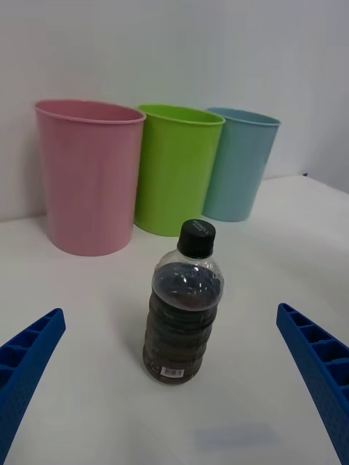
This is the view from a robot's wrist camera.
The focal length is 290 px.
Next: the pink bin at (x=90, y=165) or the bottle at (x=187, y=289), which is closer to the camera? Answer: The bottle.
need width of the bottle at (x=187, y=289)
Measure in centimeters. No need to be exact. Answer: 6 cm.
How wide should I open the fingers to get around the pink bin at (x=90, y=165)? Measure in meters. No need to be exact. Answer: 0.14 m.
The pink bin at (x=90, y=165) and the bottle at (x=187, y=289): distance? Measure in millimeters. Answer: 250 mm.
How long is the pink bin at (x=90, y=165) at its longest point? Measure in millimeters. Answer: 267 mm.
